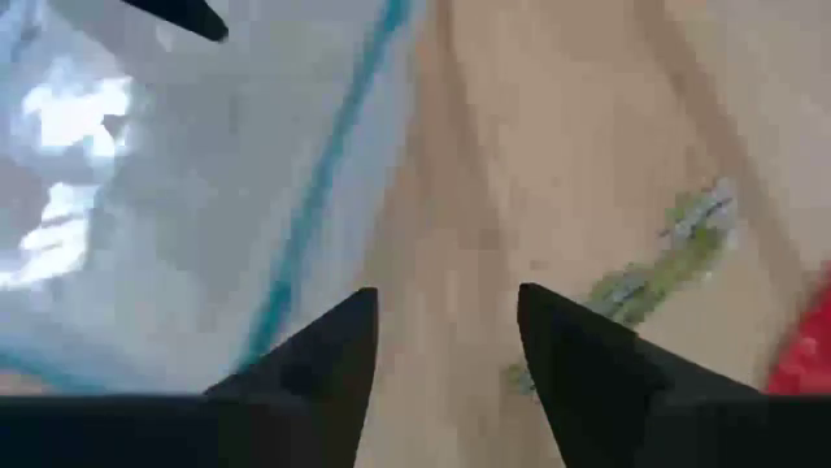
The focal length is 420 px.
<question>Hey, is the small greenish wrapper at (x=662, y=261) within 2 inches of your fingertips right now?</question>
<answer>No</answer>
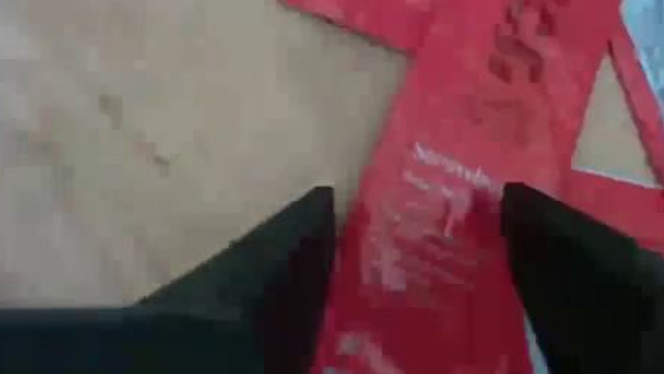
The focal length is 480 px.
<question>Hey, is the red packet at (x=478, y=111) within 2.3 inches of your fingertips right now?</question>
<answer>Yes</answer>
